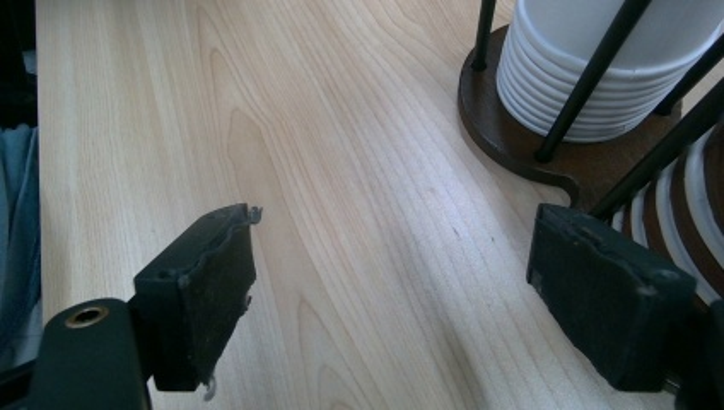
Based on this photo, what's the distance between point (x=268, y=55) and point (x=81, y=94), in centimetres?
13.2 cm
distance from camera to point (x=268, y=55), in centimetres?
24.3 cm
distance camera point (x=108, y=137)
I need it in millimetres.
231 mm
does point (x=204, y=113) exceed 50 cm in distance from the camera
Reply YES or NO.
NO
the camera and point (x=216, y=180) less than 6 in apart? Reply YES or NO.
NO
